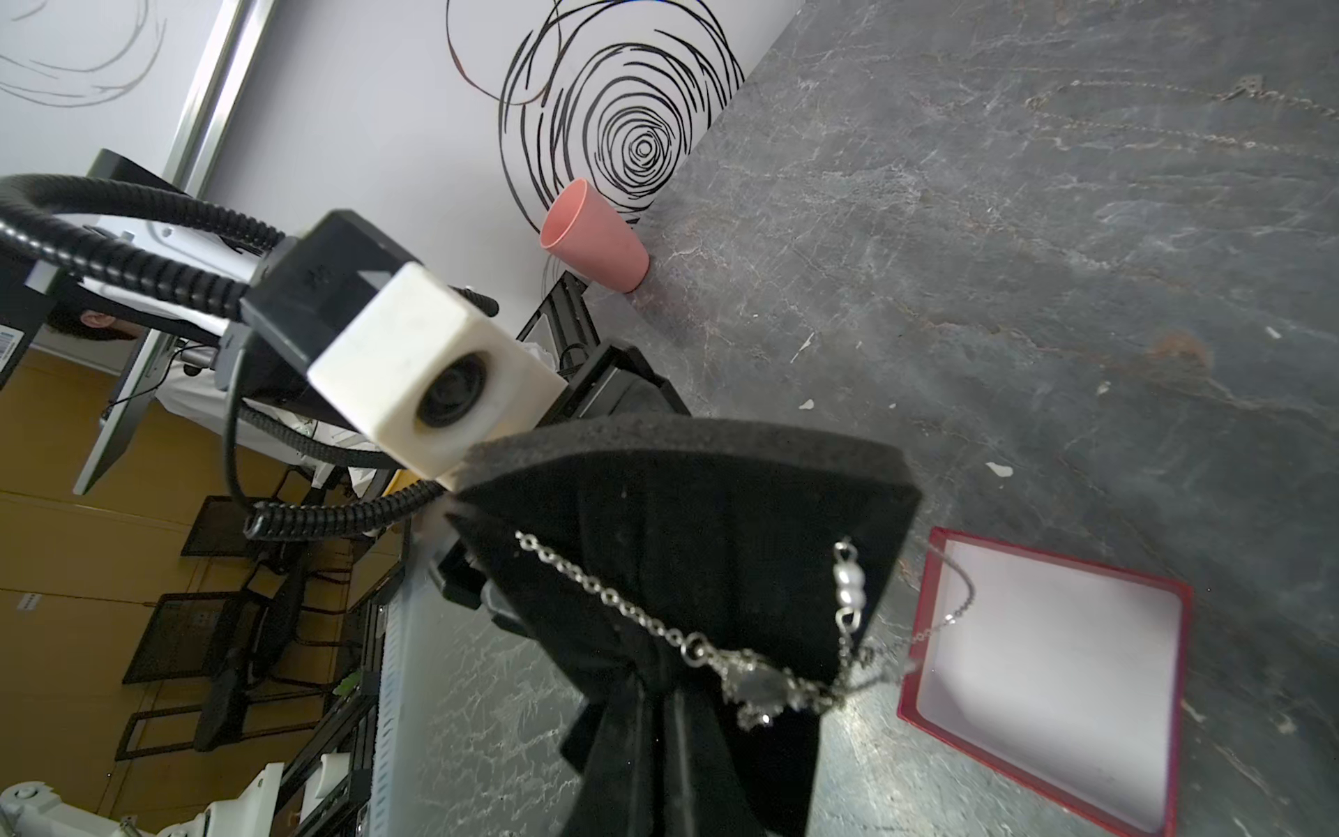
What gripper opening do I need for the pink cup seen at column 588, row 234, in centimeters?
7.0
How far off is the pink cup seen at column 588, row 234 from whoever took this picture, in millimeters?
468
